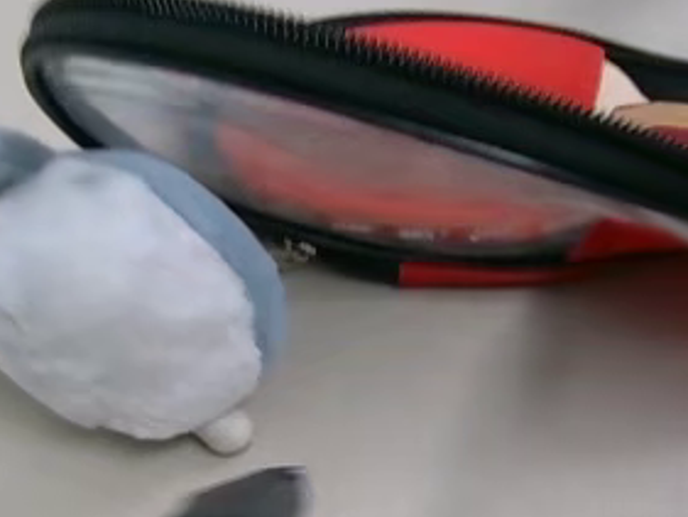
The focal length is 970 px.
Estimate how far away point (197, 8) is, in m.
0.140
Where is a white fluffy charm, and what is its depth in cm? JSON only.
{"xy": [121, 295], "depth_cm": 19.4}
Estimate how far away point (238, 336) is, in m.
0.206
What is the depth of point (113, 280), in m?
0.193
